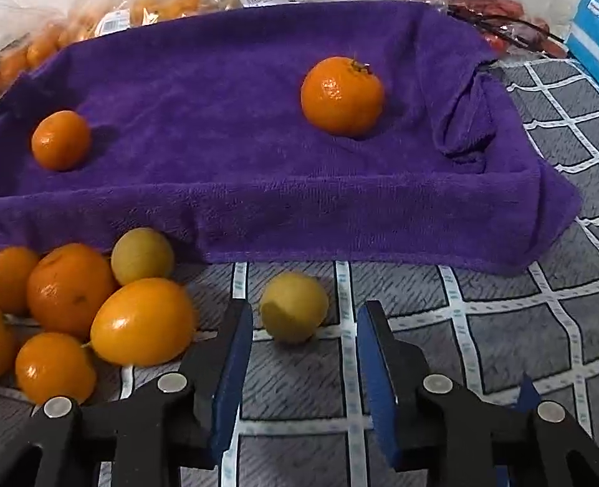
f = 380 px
- From where the camera is, is point (480, 322) the more distant one compared to point (158, 220)?
1) No
2) Yes
- 1) No
- How distant is point (58, 72) from point (386, 252)?
1) 547 mm
2) 967 mm
3) 175 mm
4) 310 mm
- 4) 310 mm
- Roughly how far is point (480, 322) from point (266, 211) in the actual scene?
1) 92 mm
2) 182 mm
- 1) 92 mm
- Distance of point (386, 252) from the lens?
1) 464 mm
2) 266 mm
3) 153 mm
4) 87 mm
- 3) 153 mm
